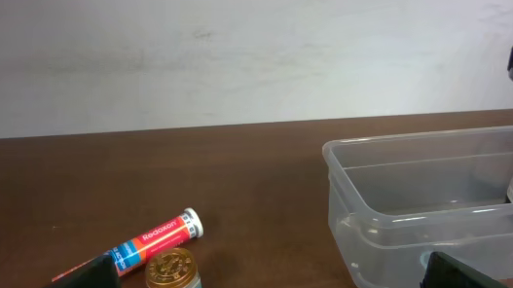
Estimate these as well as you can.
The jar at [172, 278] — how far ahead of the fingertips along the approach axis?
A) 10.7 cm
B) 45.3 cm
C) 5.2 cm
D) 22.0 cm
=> A
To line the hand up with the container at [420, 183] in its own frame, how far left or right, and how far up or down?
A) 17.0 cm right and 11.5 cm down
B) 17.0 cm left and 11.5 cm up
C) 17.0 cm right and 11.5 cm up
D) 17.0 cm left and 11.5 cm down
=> A
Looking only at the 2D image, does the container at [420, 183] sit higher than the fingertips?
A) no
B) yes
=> B
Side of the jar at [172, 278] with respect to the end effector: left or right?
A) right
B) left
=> B
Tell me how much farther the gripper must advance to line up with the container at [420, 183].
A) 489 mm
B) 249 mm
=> B
